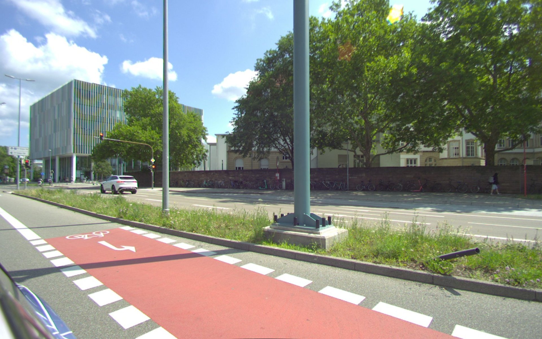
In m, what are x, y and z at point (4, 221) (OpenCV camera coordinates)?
(-8.87, 1.72, 9.51)

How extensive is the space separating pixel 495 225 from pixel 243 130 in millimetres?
23036

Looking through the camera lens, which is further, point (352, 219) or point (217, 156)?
point (217, 156)

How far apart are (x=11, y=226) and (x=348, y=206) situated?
14.5m

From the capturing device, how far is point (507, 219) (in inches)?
420

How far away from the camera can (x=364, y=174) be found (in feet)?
87.7

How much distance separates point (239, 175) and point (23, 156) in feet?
79.2

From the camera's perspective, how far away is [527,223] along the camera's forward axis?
376 inches

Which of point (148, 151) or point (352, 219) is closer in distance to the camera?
point (352, 219)

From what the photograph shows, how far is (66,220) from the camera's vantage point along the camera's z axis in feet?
31.0

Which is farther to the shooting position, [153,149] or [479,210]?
[153,149]

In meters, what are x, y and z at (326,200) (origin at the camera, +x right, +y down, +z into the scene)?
(4.48, 2.31, 21.07)

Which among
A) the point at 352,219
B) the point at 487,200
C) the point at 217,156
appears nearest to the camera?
the point at 352,219

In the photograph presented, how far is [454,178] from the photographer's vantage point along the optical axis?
2358 centimetres

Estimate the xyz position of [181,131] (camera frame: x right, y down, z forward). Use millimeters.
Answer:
(-13034, -5464, 42766)

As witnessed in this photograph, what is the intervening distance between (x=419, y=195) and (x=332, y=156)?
16.2 m

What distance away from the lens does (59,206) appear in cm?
1309

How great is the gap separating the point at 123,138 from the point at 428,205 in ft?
123

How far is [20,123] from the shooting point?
3139 cm

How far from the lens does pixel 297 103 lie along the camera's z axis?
5620mm

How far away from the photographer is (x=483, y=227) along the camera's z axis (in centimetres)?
844

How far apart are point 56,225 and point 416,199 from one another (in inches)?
758

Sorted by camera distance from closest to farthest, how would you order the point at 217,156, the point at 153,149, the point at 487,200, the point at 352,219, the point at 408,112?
the point at 352,219, the point at 487,200, the point at 408,112, the point at 153,149, the point at 217,156
